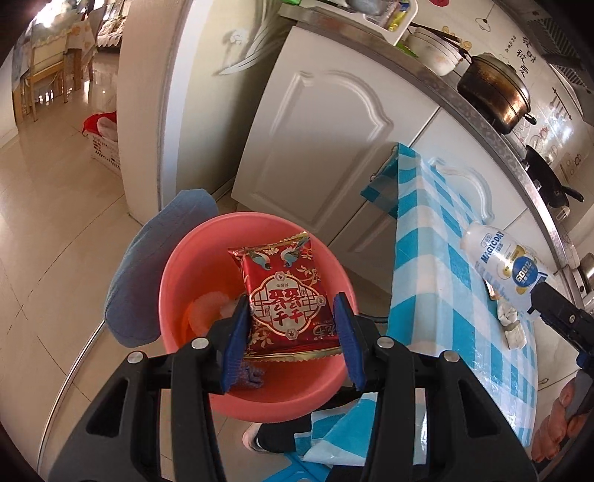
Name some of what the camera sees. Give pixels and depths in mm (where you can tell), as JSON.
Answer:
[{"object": "grey metal counter", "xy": [465, 110], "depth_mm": 333}, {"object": "black pan", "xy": [550, 178]}, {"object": "big brown pot", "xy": [494, 96]}, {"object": "floor", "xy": [56, 208]}]

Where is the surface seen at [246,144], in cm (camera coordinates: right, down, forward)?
(-14.5, -30.1, 64.7)

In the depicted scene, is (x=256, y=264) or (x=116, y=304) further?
(x=116, y=304)

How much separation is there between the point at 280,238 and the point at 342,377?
0.595ft

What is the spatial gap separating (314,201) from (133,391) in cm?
68.9

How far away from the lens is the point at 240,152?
0.845m

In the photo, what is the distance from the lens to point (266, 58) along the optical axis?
508 mm

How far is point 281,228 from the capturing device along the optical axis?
0.282 meters

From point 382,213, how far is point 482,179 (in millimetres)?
323

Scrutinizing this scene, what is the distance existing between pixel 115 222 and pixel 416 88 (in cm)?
104.7

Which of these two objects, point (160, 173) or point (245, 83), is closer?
point (160, 173)

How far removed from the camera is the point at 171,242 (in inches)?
9.92

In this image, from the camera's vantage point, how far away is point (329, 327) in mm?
107

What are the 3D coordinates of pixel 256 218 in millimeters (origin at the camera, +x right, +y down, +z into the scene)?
(-44, -28, 269)

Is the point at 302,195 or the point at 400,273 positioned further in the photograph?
the point at 302,195

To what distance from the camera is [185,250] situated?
212 millimetres

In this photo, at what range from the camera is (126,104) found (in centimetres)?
36.0

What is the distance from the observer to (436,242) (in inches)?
9.82
